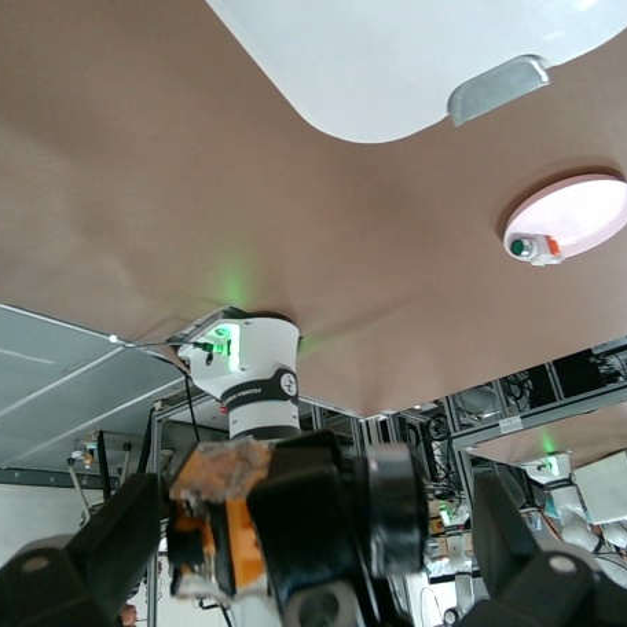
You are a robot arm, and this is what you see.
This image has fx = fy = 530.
Sideways distance, fingertips to the switch at 222,531? Answer: 0.022 m to the left
